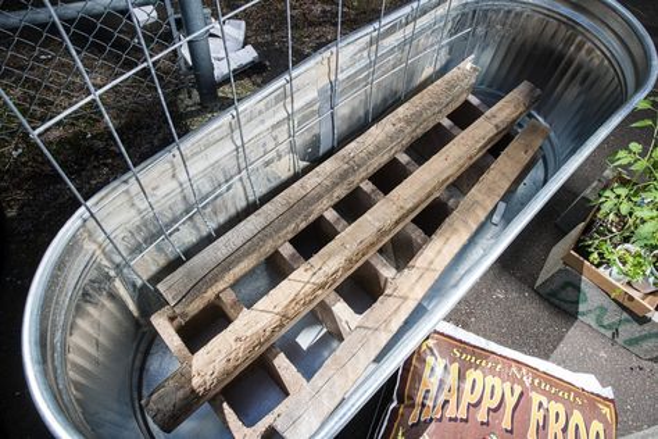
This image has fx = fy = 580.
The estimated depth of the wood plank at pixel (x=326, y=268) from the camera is 121.5 cm.
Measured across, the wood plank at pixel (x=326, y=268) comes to 7.4 cm.
